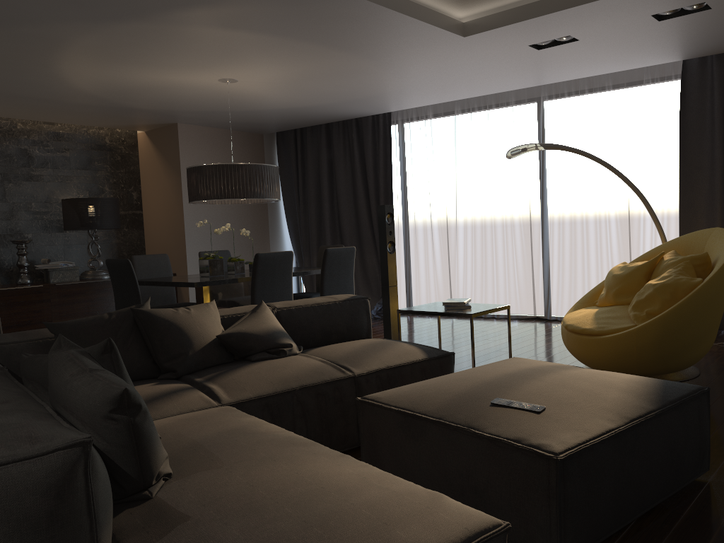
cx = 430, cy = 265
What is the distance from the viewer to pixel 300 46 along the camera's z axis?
468 centimetres

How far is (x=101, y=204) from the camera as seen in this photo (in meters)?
7.11

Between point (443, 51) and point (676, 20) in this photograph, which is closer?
point (676, 20)

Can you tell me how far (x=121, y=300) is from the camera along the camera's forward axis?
490 cm

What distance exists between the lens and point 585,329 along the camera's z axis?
4163mm

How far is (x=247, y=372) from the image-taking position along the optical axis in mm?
2935

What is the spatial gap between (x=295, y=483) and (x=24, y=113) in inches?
263

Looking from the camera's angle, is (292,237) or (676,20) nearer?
(676,20)

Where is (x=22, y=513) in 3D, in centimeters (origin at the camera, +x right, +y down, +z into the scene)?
(-78, 47, 119)

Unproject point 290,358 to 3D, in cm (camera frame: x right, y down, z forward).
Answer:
(-72, 48, 322)

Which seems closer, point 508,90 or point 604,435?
point 604,435

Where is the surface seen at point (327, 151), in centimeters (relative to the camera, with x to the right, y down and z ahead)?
(-136, -151, 828)

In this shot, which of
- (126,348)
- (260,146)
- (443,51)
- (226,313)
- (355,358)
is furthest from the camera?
(260,146)

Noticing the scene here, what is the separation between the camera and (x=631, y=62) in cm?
559

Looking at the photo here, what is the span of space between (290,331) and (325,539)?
2.40 meters

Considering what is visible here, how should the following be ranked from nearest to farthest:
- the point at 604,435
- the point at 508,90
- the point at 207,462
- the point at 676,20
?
the point at 207,462 → the point at 604,435 → the point at 676,20 → the point at 508,90

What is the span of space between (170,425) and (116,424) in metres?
0.72

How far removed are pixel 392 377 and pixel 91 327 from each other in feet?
4.74

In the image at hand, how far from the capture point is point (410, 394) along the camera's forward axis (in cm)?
255

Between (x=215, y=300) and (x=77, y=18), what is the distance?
2.41 meters

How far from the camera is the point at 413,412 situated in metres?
2.38

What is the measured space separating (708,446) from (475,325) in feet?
14.4

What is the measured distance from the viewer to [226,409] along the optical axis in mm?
2494
